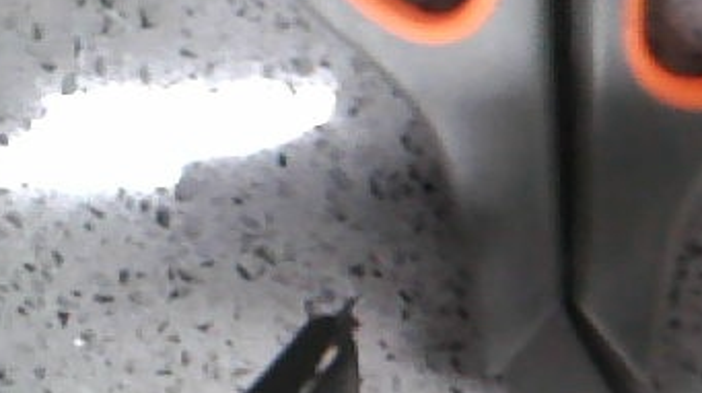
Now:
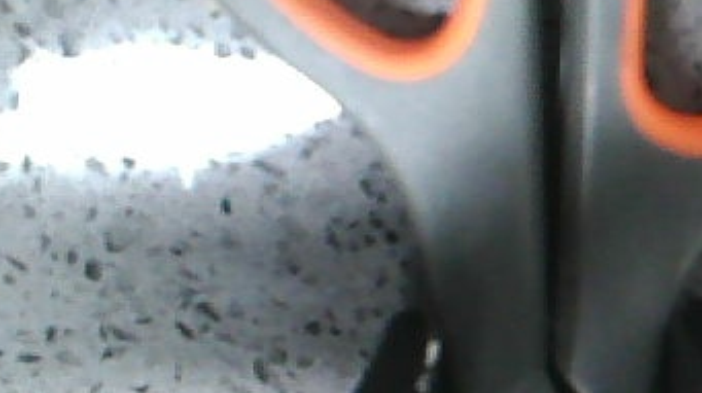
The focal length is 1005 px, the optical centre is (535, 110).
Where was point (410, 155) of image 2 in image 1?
[442, 112]
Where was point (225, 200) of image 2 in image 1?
[281, 155]
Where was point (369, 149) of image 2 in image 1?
[408, 107]
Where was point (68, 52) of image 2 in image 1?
[146, 22]
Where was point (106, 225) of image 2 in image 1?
[175, 177]
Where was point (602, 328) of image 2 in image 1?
[614, 261]
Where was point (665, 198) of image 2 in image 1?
[669, 145]
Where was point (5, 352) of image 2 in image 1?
[82, 293]
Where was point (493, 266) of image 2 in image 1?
[518, 206]
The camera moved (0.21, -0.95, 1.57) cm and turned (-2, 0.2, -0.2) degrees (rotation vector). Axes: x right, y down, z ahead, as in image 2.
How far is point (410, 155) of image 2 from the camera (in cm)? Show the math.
In image 1: (442, 112)
Lens distortion: small
With the camera's turn undone = (442, 112) rotated by (2, -0.2, 0.2) degrees = (438, 77)
Shift in y = 77 - 155 = -78 px
Pixels from centre = 77 - 110 = -33 px
Depth = (focal length × move down - pixels from centre × move ahead) / shift = (1005 × (-0.95) - (-33) × 1.57) / (-78) = (-954.75 - (-51.81)) / (-78) = -902.94 / (-78) = 11.6 cm
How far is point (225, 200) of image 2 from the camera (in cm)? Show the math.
In image 1: (281, 155)
Lens distortion: small
With the camera's turn undone = (281, 155) rotated by (2, -0.2, 0.2) degrees = (277, 119)
Shift in y = 119 - 200 = -81 px
Pixels from centre = 119 - 110 = 9 px
Depth = (focal length × move down - pixels from centre × move ahead) / shift = (1005 × (-0.95) - 9 × 1.57) / (-81) = (-954.75 - 14.13) / (-81) = -968.88 / (-81) = 12.0 cm
